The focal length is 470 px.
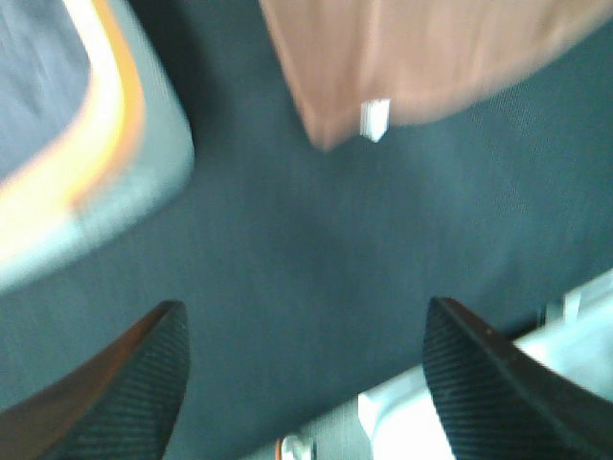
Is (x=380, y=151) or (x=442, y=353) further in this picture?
(x=380, y=151)

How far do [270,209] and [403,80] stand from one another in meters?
0.151

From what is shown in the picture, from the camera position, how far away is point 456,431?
0.332ft

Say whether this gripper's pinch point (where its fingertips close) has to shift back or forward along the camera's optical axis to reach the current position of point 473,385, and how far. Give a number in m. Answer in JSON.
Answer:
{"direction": "back", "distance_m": 0.028}

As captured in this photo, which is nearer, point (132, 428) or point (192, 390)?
point (132, 428)

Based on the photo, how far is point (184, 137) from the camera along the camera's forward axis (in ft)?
1.146

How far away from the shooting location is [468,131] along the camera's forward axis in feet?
1.276

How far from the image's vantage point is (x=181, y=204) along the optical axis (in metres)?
0.387

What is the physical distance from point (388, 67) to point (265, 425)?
1.005 feet

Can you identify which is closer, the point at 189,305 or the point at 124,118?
the point at 124,118

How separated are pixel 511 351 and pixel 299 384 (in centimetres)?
31.7

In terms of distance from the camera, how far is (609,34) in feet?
1.281

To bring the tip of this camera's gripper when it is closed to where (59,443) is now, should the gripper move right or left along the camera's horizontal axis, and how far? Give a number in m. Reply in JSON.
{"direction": "left", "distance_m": 0.032}

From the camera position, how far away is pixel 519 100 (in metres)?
0.390

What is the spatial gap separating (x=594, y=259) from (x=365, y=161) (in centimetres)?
20.2

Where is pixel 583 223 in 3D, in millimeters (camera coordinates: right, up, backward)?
(227, -12, -388)

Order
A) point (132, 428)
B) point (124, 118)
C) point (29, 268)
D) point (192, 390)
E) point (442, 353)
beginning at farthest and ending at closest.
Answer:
point (192, 390) > point (29, 268) > point (124, 118) > point (442, 353) > point (132, 428)

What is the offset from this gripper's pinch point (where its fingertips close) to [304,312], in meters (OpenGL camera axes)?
(0.000, -0.053, -0.264)

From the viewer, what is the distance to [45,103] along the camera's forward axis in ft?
1.282

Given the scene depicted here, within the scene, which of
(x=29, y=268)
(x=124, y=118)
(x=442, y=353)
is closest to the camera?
(x=442, y=353)

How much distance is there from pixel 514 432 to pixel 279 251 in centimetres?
31.4

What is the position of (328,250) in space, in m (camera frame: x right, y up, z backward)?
(0.019, -0.034, -0.386)

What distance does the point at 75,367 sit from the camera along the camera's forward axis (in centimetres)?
38.3

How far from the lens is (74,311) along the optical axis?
0.384m

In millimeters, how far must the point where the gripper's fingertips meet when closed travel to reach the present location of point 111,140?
130

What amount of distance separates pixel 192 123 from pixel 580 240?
0.331 m

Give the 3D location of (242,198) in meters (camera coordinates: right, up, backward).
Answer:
(-0.051, 0.008, -0.387)
